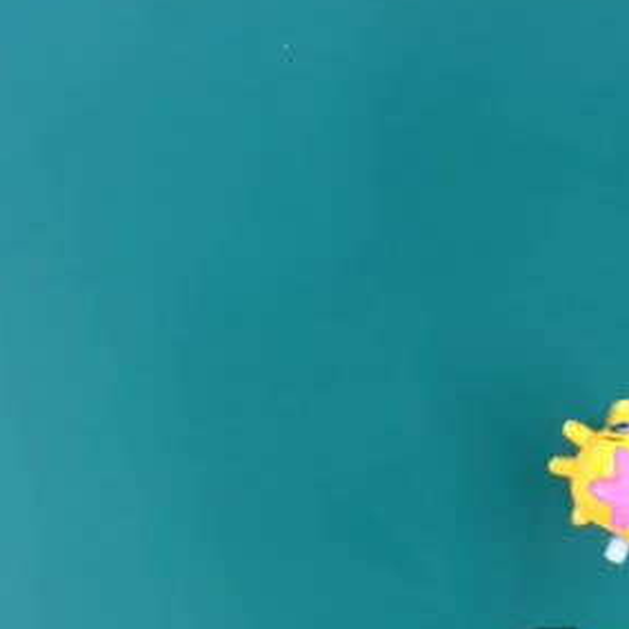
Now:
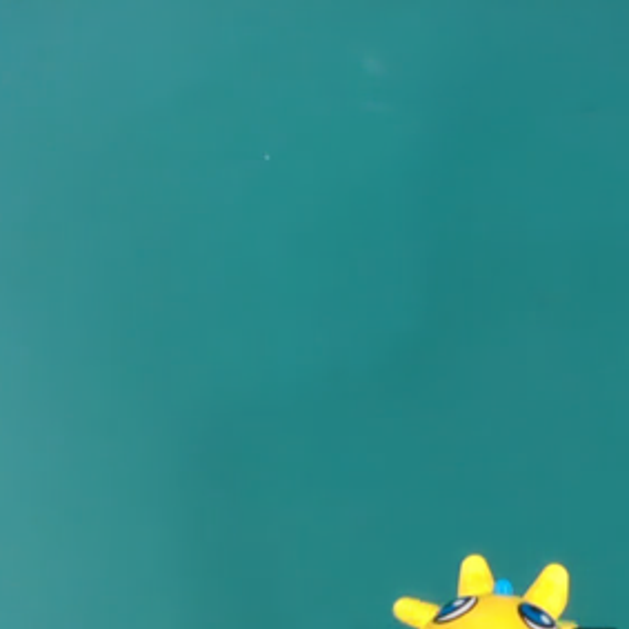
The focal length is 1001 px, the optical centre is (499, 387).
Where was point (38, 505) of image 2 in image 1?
[85, 418]
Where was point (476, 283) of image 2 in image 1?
[511, 161]
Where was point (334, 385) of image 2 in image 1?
[373, 277]
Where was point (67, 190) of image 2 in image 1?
[79, 92]
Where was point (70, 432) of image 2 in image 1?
[108, 342]
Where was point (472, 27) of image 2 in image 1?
out of view
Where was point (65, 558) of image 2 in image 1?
[117, 469]
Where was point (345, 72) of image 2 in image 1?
out of view
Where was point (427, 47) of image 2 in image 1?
out of view
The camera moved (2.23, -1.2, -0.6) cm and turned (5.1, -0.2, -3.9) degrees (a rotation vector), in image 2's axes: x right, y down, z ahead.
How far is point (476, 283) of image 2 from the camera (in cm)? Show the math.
In image 1: (511, 161)
Lens distortion: small
With the camera's turn undone = (511, 161) rotated by (-5.1, 0.2, 3.9) degrees = (526, 254)
Disparity in x = 526 - 476 = 50 px
Pixels from centre = 526 - 499 = 27 px
Depth = (focal length * move right - pixels from centre * move ahead) / disparity = (1001 * 2.23 - 27 * (-0.6)) / 50 = (2232.23 - (-16.2)) / 50 = 2248.43 / 50 = 45.0 cm
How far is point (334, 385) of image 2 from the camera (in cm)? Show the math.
In image 1: (373, 277)
Lens distortion: small
With the camera's turn undone = (373, 277) rotated by (-5.1, 0.2, 3.9) degrees = (382, 358)
Disparity in x = 382 - 334 = 48 px
Pixels from centre = 382 - 499 = -117 px
Depth = (focal length * move right - pixels from centre * move ahead) / disparity = (1001 * 2.23 - (-117) * (-0.6)) / 48 = (2232.23 - 70.2) / 48 = 2162.03 / 48 = 45.0 cm
